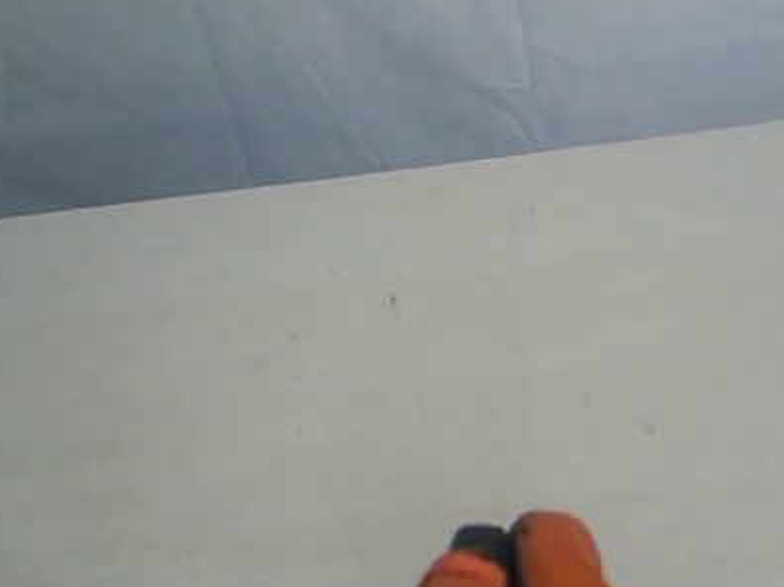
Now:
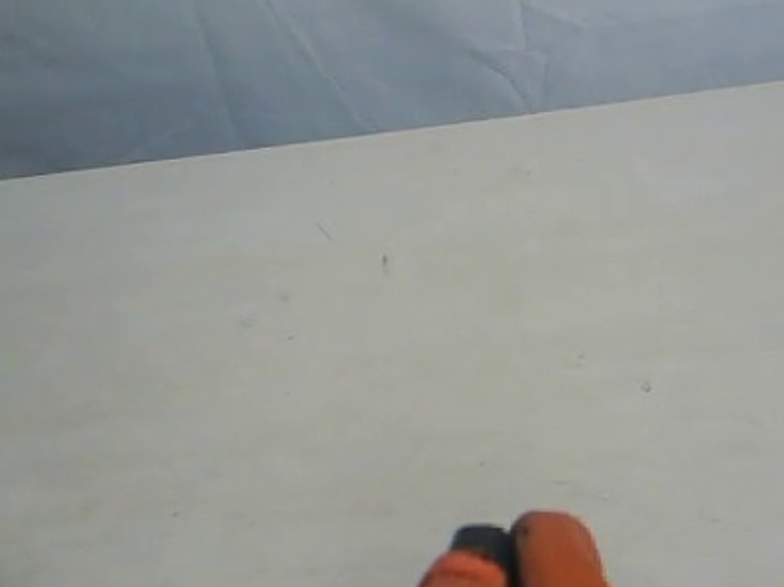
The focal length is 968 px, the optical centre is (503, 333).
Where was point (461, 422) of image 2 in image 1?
[469, 461]
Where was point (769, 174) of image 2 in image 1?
[768, 214]
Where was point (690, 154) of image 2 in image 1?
[691, 194]
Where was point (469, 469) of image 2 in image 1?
[477, 508]
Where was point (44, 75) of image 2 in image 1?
[59, 112]
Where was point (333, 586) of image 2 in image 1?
out of view
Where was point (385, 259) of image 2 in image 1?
[393, 296]
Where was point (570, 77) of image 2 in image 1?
[574, 115]
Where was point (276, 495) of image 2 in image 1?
[289, 533]
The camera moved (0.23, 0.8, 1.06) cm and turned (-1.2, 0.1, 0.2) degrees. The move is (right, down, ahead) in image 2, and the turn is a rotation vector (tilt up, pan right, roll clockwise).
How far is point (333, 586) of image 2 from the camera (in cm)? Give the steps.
Match in image 1: out of view, so can't triangulate
Depth by eye ≈ 32.3 cm
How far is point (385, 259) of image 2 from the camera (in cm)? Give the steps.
Match in image 1: (393, 296)
Lens distortion: small
Without the rotation = (393, 296) rotated by (1.2, -0.1, -0.2) degrees = (391, 276)
Shift in y = 276 - 259 = 17 px
Pixels from centre = 276 - 333 = -57 px
Depth = (focal length · move down - pixels from centre · move ahead) / shift = (968 · 0.8 - (-57) · 1.06) / 17 = (774.4 - (-60.42)) / 17 = 834.82 / 17 = 49.1 cm
